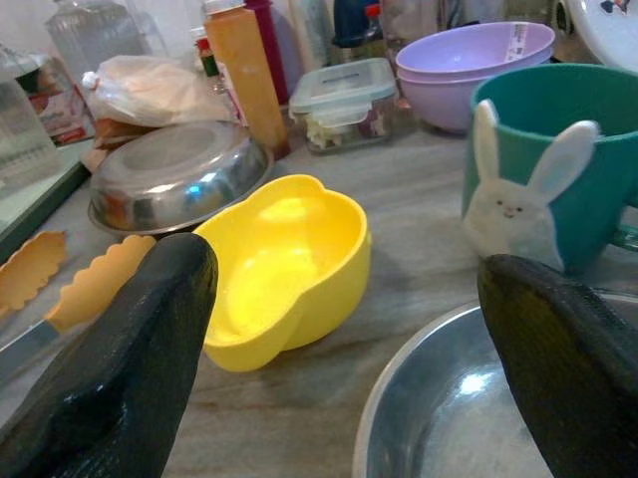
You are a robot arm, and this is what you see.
Input: Looking at this photo, would you say the spot at pixel x=171, y=383 is nearer to the camera than the spot at pixel x=452, y=329?
Output: yes
Input: Find which of the spot at pixel x=257, y=441 and the spot at pixel x=389, y=325 lies farther from the camera.
Output: the spot at pixel x=389, y=325
Input: How far away from the viewer does the spot at pixel x=419, y=387 sit?
Output: 16.7 centimeters
Input: Please report the distance between the lens and the spot at pixel x=549, y=272.
Output: 8.1 centimeters
Input: What's the distance to the spot at pixel x=187, y=279 from the camera position?
Output: 8.0 centimeters
Input: Q: distance between the spot at pixel x=452, y=329 and the spot at pixel x=187, y=279?
Output: 13.2 centimeters
Input: How far apart are the spot at pixel x=419, y=387 and the spot at pixel x=257, y=441 in real space, point to point?
Output: 7.6 centimeters
